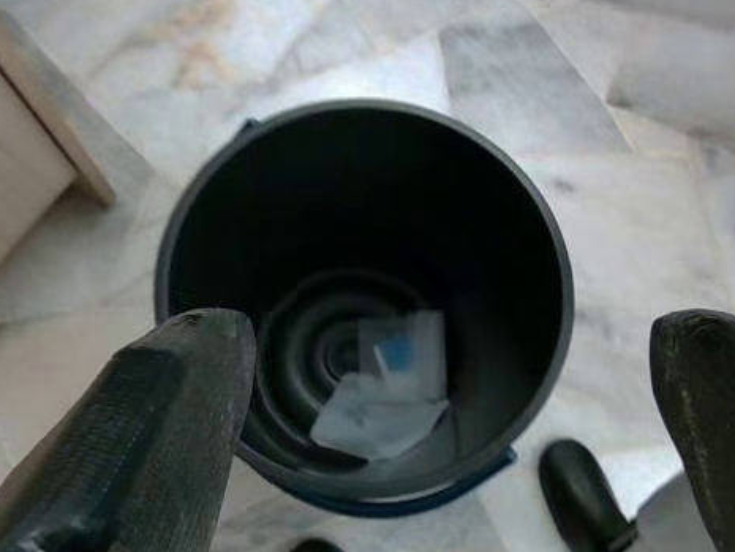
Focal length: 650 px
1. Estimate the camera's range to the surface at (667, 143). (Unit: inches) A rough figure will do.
33in
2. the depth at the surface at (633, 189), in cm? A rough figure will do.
81cm
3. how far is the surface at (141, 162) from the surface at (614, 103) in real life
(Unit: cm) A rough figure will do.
61cm
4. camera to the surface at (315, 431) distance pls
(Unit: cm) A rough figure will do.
66cm
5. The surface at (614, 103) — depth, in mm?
853mm
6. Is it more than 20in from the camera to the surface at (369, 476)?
yes
